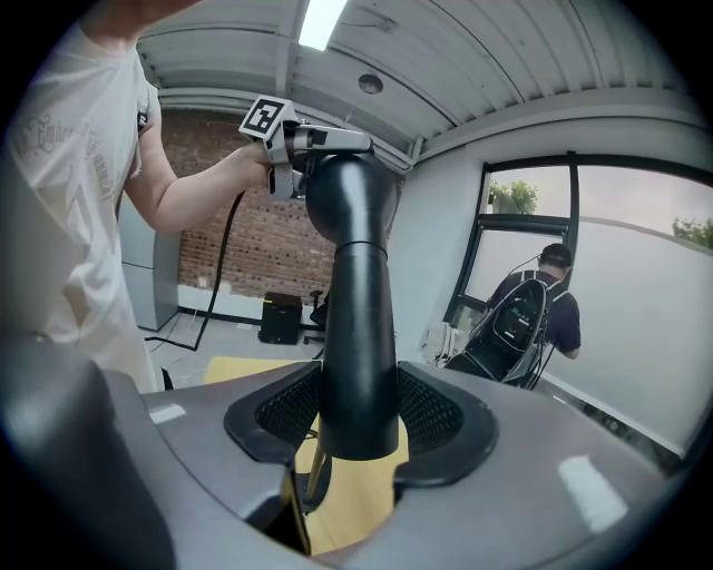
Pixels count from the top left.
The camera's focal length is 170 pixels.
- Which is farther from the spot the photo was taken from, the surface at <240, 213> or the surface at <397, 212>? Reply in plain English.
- the surface at <397, 212>
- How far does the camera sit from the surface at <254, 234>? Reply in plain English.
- Estimated at 1.74 m.
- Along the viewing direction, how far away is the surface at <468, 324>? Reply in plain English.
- I'd estimate 1.61 m.
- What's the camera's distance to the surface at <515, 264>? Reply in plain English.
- It's roughly 1.13 m from the lens.
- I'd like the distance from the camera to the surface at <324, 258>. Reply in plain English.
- Approximately 2.15 m.
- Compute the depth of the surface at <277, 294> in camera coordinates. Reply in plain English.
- 1.93 m from the camera.
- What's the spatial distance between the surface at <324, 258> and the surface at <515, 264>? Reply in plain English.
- Around 2.06 m, point to point.
